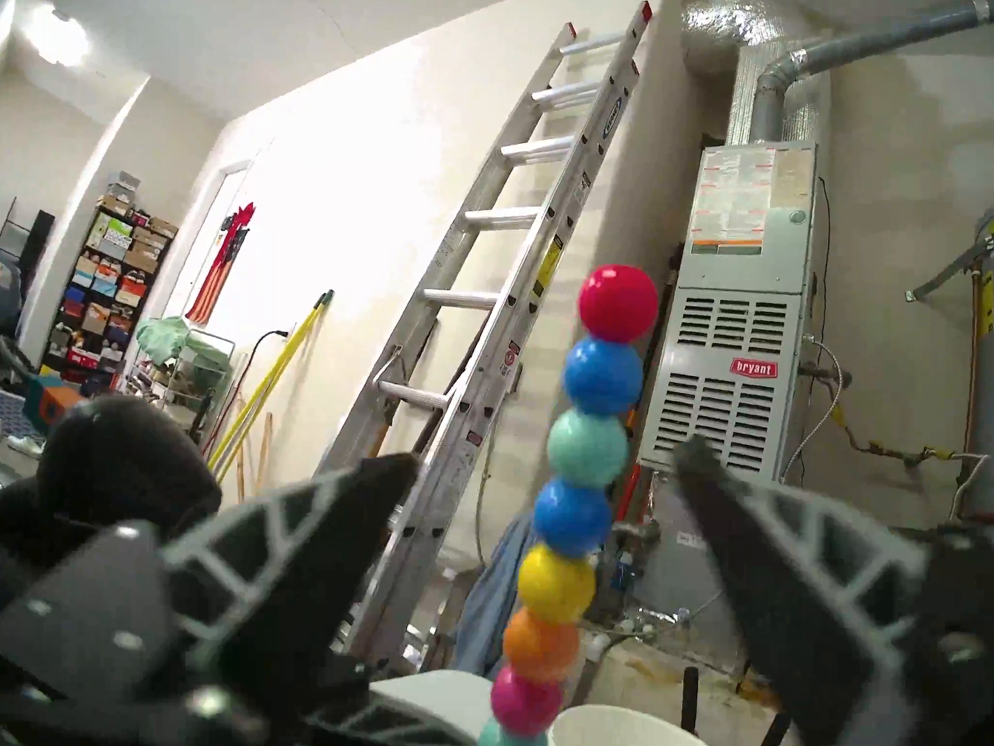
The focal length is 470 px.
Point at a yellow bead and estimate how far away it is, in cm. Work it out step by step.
Position in the image: (556, 584)
Endpoints: (541, 619), (566, 557)
Size in pixels = sqrt((566 - 541)^2 + (619 - 557)^2) = 67 px
Actual size: about 1.4 cm
Distance = focal length * actual size / size in pixels = 470 * 1.4 / 67 = 9.8 cm
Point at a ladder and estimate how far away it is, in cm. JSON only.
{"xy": [470, 404], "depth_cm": 112.4}
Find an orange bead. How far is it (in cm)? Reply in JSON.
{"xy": [538, 647], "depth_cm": 9.4}
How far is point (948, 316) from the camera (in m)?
1.554
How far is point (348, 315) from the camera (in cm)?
207.1
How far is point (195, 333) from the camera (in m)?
2.503
